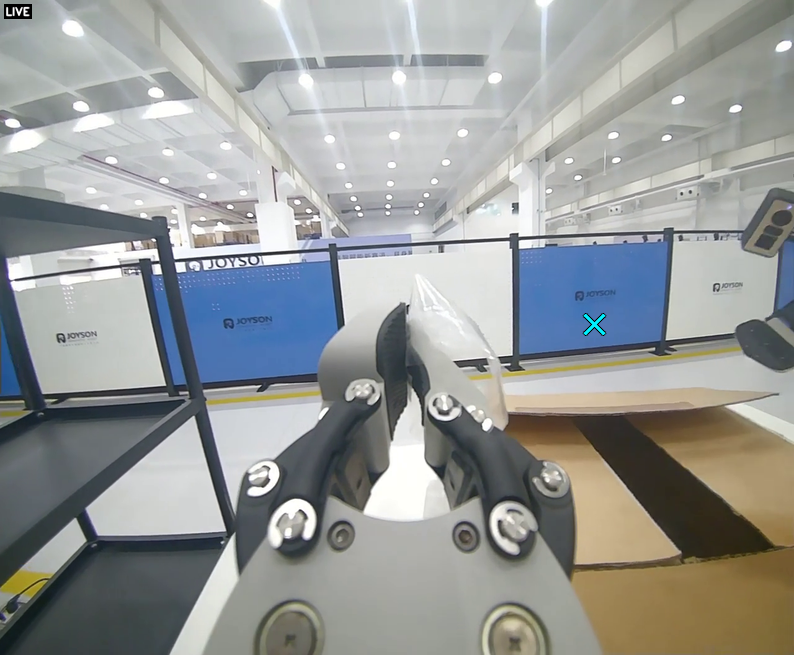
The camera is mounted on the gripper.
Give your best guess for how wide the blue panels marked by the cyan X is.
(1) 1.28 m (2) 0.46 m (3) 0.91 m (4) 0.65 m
3
